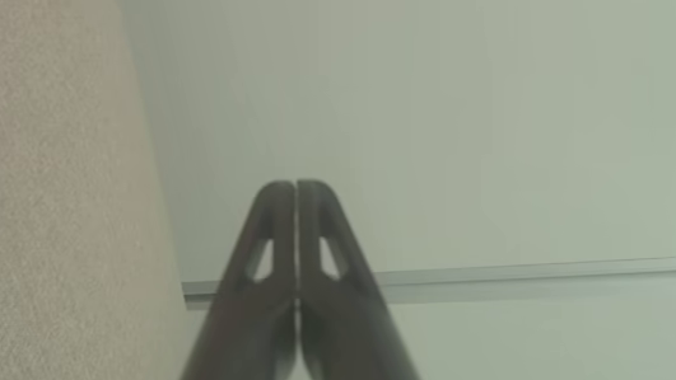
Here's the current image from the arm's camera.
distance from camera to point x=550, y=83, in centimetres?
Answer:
~51.0 cm
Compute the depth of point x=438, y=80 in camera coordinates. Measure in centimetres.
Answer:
~50.8 cm
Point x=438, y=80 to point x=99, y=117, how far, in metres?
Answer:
~0.267 m
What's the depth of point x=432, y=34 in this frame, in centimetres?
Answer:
~48.8 cm
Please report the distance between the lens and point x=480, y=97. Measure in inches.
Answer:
~20.3 in
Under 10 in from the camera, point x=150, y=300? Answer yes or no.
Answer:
No
